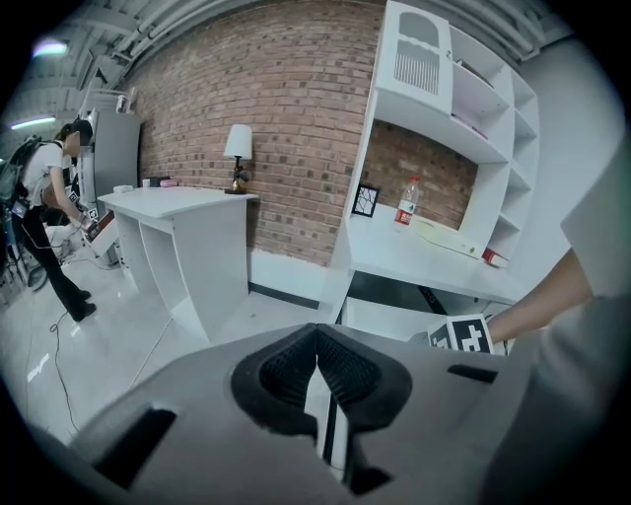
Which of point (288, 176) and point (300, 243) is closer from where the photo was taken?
point (288, 176)

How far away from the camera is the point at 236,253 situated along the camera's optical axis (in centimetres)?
81.8

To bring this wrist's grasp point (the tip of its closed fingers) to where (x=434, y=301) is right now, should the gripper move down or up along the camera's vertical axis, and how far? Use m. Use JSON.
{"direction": "down", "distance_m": 0.123}

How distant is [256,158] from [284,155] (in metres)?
0.179

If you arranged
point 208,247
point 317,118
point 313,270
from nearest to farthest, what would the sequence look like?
1. point 208,247
2. point 317,118
3. point 313,270

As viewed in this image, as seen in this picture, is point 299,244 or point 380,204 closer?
point 380,204

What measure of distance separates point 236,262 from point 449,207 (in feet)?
4.429

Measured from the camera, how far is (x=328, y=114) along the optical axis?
2.082 ft

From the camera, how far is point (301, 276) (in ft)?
3.438

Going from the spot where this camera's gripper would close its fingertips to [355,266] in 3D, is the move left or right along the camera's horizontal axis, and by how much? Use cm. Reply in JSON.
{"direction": "right", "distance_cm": 5.7}

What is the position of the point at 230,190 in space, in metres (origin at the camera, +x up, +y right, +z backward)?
(0.346, -0.478, -0.737)

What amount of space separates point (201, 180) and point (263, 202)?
55.4 cm

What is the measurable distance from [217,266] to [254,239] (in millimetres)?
382

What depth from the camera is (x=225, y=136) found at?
29.06 inches

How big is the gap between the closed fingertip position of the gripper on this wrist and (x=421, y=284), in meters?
0.211

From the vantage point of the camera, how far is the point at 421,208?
75.4 cm

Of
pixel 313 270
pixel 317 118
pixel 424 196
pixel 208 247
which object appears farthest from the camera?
pixel 313 270

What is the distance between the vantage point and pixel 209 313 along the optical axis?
64.8 cm

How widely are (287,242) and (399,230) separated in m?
0.677

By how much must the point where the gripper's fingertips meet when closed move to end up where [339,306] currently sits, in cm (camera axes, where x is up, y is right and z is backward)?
(-5.8, 4.2, -18.3)

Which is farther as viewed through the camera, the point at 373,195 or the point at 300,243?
the point at 300,243

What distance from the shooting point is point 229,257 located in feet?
2.475

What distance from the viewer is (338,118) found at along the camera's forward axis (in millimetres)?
638

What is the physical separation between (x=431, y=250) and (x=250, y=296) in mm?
1171

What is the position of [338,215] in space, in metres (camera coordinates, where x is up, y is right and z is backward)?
(0.216, 0.139, -0.856)

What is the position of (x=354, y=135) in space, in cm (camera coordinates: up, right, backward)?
(62.5, 21.0, -66.4)

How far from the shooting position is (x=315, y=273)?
102.4 cm
